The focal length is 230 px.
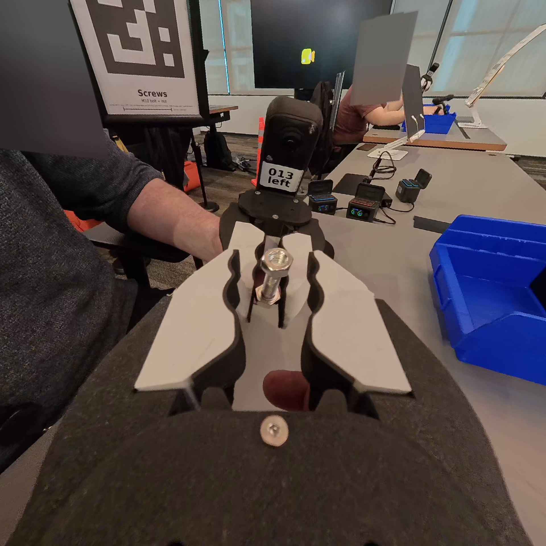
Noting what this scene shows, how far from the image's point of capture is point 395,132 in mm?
1563

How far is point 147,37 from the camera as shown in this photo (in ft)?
1.500

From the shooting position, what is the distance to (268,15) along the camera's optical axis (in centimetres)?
281.1

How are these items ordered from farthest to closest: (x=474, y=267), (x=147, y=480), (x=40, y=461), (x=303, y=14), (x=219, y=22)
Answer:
1. (x=219, y=22)
2. (x=303, y=14)
3. (x=474, y=267)
4. (x=40, y=461)
5. (x=147, y=480)

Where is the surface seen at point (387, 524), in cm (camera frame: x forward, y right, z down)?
(3.8, 1.9, 4.2)

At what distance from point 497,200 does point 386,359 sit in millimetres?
1036

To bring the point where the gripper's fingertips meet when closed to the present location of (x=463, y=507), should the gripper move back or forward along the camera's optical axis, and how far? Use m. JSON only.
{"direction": "back", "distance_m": 0.103}

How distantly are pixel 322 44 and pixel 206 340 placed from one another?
389.9 cm

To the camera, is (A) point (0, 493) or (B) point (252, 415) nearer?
(B) point (252, 415)

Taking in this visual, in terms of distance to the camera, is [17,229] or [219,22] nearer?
[17,229]

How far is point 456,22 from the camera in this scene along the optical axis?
10.392ft

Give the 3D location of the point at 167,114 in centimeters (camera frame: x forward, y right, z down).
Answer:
(54.2, -25.0, -37.5)

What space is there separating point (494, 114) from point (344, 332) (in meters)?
5.287

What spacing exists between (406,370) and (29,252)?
31.5 cm

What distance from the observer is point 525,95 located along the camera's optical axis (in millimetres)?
3273

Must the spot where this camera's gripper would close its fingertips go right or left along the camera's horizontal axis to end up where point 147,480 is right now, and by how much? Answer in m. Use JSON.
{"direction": "left", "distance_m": 0.024}

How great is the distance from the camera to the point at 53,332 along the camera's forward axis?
0.229 m

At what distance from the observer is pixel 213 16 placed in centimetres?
415.7

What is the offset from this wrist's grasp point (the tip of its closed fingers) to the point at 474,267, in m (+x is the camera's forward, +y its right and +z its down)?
(0.241, 0.337, 0.002)

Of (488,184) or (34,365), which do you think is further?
(488,184)

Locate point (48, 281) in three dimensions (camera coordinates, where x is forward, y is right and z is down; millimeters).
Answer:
(235, -231, 9)

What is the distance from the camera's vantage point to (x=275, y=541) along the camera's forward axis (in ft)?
0.119

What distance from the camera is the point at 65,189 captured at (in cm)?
31.1

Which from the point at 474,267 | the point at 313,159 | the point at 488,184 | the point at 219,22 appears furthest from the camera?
the point at 219,22

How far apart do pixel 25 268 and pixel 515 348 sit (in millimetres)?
486

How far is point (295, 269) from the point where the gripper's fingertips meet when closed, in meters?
0.035

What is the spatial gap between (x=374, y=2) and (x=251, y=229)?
3.742 metres
